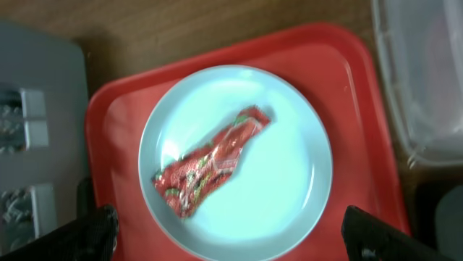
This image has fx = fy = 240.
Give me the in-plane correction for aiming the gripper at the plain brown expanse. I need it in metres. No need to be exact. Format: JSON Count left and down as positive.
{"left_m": 0.11, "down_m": -0.06}

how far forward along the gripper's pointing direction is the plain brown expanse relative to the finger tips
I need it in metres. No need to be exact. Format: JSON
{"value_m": 0.22}

